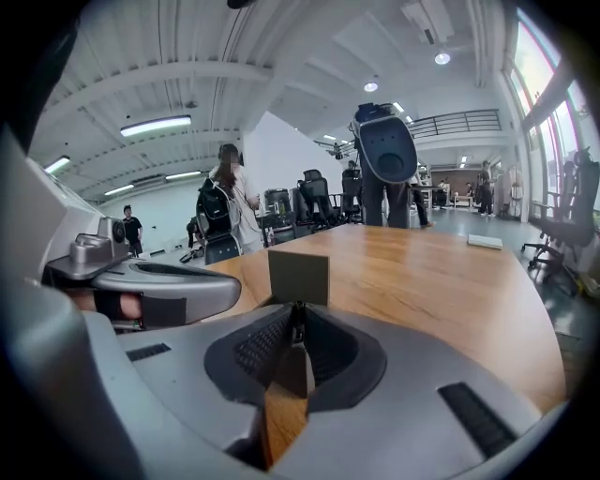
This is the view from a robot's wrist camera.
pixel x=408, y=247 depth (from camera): 49 cm.
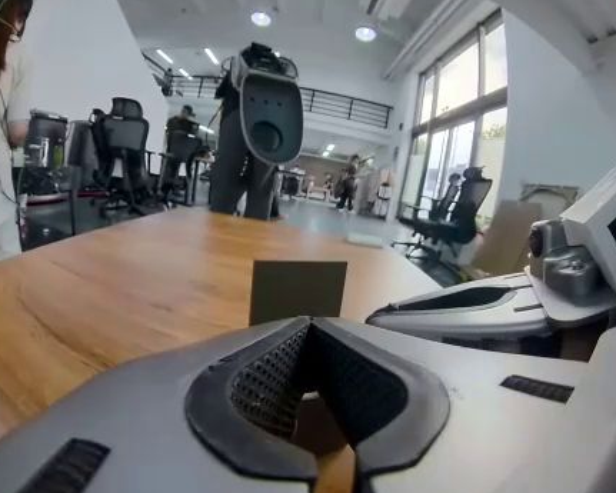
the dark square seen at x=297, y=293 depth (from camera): 17 cm.
